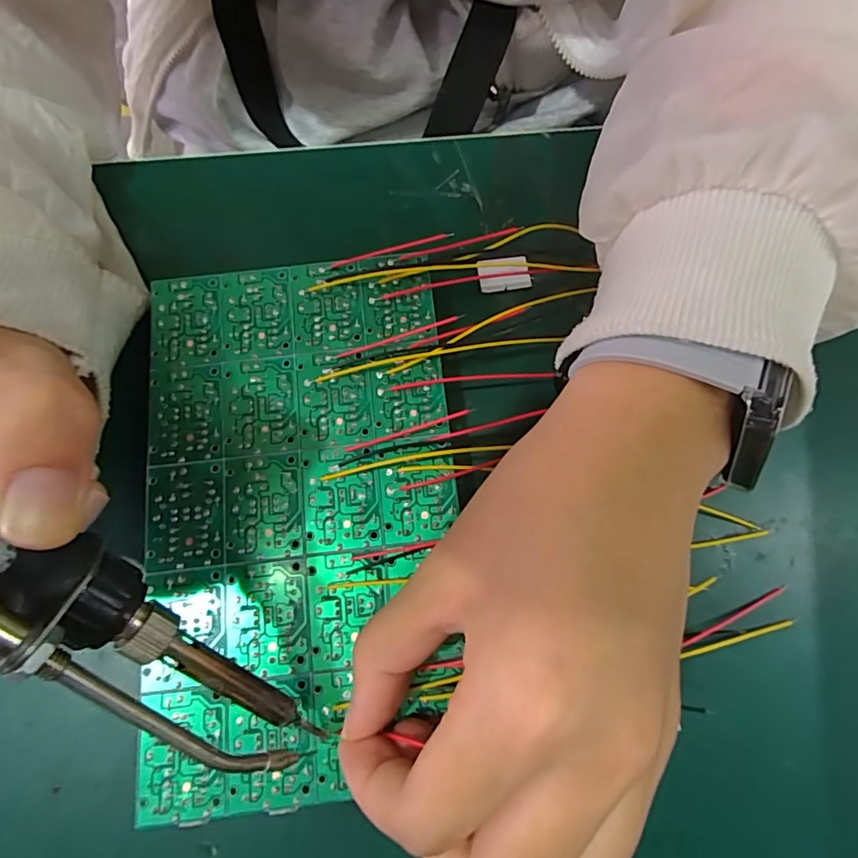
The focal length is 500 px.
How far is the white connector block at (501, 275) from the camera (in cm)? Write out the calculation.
Opposite edges: (478, 278), (529, 271)
True size ≈ 2.0 cm
Apparent size = √((529 − 478)² + (278 − 271)²) = 51 px
Distance from the camera = focal length × true size / apparent size = 500 × 2.0 / 51 = 19.6 cm
